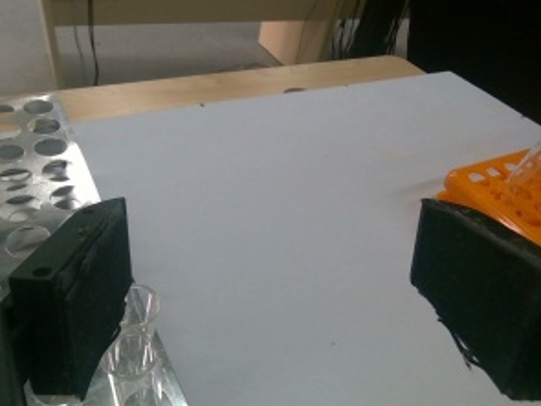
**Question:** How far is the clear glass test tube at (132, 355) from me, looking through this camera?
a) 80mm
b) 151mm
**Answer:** b) 151mm

